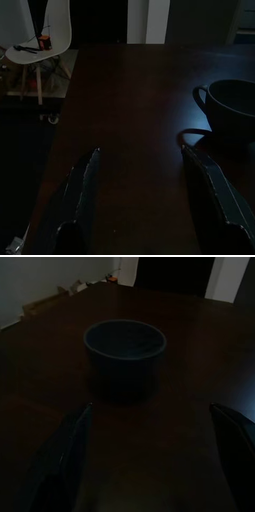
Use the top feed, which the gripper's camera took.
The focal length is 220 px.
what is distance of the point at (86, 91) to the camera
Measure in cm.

about 36.5 cm

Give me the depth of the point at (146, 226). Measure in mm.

about 182 mm

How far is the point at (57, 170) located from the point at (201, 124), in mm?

about 200 mm

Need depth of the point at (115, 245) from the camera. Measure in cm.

about 16.9 cm

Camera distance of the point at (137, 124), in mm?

about 294 mm

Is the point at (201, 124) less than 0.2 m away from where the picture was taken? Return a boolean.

false

